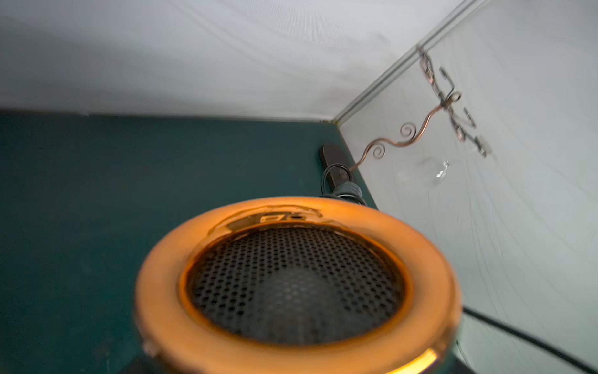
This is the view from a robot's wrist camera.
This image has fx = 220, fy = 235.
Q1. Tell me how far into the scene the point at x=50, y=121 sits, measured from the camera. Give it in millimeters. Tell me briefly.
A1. About 291 mm.

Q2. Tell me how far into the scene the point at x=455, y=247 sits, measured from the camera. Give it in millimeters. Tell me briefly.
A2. About 675 mm.

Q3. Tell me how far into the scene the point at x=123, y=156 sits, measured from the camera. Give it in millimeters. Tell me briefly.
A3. About 331 mm.

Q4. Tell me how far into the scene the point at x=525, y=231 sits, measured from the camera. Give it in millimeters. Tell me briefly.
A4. About 568 mm.

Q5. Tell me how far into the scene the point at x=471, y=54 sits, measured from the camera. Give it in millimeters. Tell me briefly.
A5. About 576 mm.

